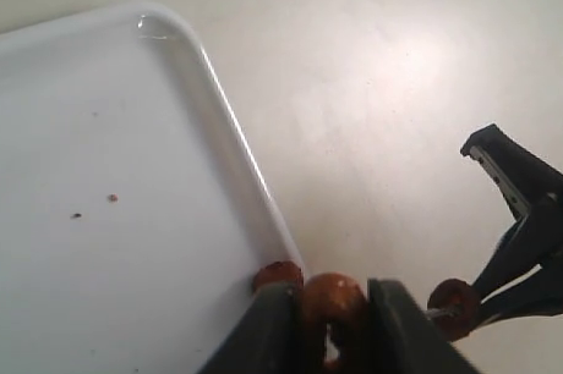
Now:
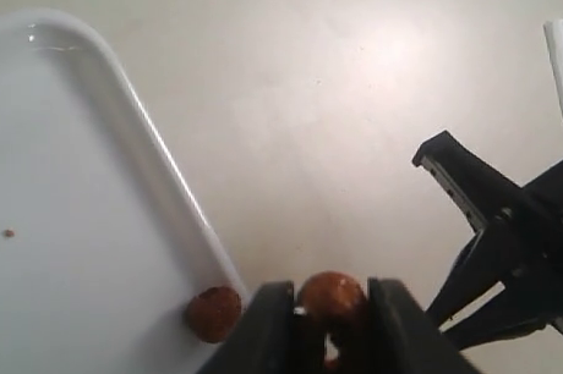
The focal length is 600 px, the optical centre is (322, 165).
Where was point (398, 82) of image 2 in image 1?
[437, 88]
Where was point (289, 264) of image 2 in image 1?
[340, 250]
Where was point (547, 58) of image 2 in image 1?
out of view
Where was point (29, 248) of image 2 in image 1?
[128, 213]
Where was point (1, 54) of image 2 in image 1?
[111, 40]
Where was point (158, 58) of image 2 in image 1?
[235, 52]
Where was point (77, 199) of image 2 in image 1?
[167, 173]
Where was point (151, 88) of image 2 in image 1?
[228, 79]
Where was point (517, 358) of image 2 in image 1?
[536, 358]
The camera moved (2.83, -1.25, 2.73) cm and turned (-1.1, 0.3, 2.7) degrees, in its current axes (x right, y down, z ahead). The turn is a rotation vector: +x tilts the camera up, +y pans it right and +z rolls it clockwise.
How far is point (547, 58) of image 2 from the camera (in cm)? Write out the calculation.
Match in image 1: out of view, so can't triangulate
Depth ≈ 68.3 cm
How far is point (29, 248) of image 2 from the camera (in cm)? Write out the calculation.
Match in image 1: (128, 213)
Lens distortion: small
Corrected for the turn = (128, 213) rotated by (1.1, -0.3, -2.7) degrees = (127, 211)
Parallax in x = 127 - 29 = 98 px
Pixels from centre = 127 - 322 = -195 px
Depth = (focal length · move right - pixels from centre · move ahead) / parallax = (600 · 2.83 - (-195) · 2.73) / 98 = (1698 - (-532.35)) / 98 = 2230.35 / 98 = 22.8 cm
